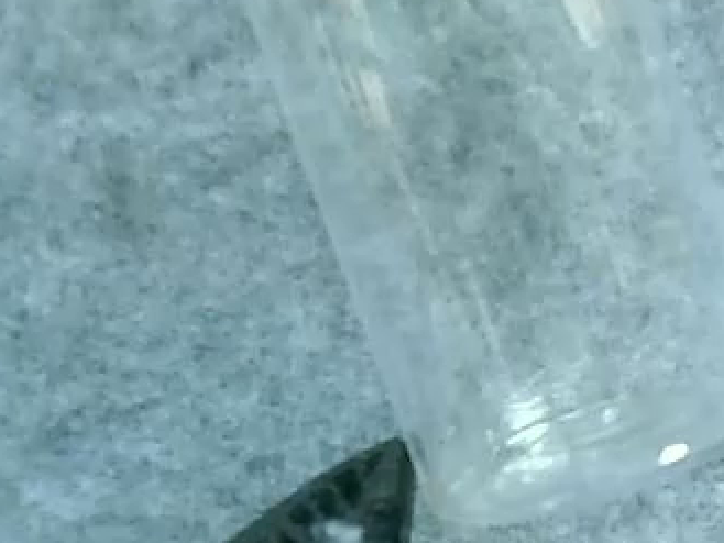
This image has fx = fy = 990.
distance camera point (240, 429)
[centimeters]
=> 12.6 cm
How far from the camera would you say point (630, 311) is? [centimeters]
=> 13.0 cm
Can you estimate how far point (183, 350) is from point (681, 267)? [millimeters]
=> 66 mm
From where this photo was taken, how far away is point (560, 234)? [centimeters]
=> 13.0 cm
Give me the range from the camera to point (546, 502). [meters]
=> 0.129 m
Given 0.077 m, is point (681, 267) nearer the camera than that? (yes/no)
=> no
